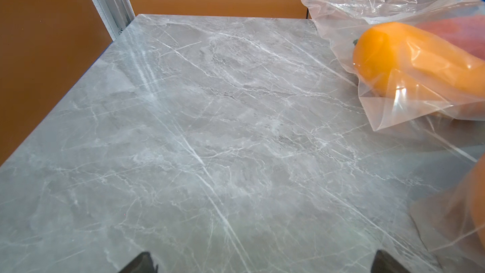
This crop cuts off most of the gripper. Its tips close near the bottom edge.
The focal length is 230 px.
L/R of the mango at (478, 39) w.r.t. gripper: right
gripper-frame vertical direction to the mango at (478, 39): up
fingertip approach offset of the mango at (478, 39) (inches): 7.0
